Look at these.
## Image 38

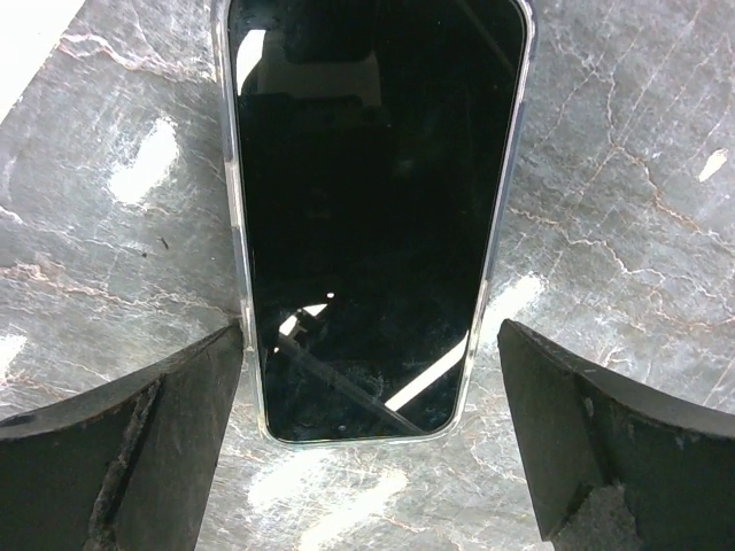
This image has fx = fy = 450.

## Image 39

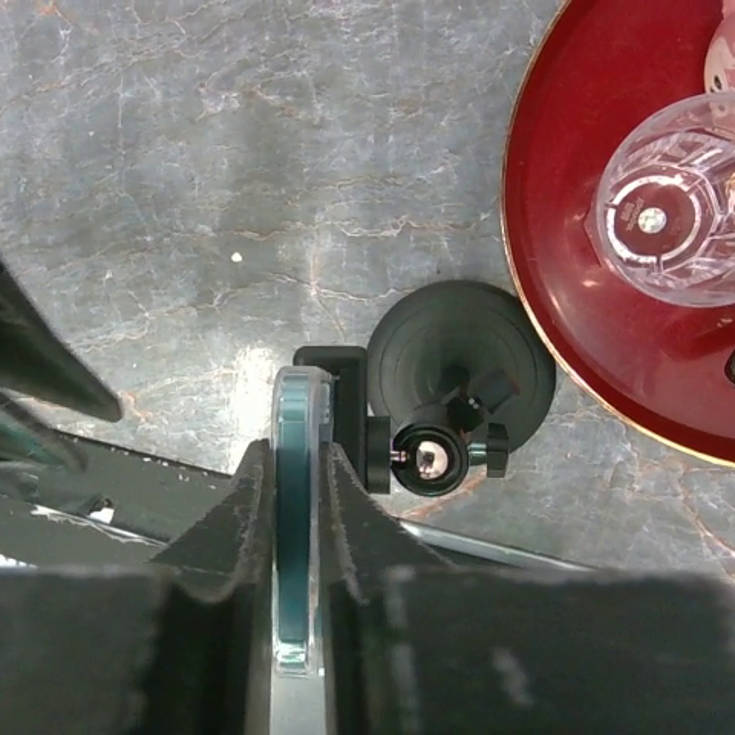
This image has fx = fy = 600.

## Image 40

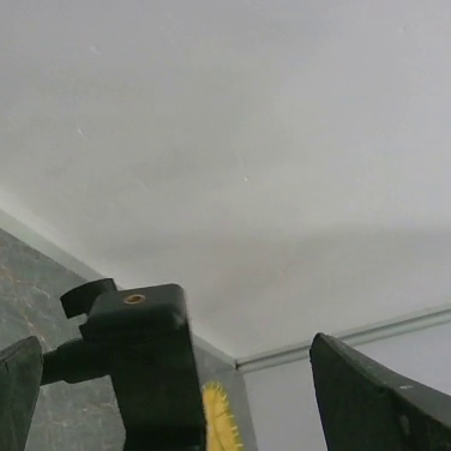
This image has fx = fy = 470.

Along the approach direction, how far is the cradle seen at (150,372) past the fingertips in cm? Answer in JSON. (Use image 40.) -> {"value_cm": 1.2}
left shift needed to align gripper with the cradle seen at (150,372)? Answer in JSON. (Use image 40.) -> {"value": true}
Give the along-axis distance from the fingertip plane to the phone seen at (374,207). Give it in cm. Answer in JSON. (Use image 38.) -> {"value_cm": 1.3}
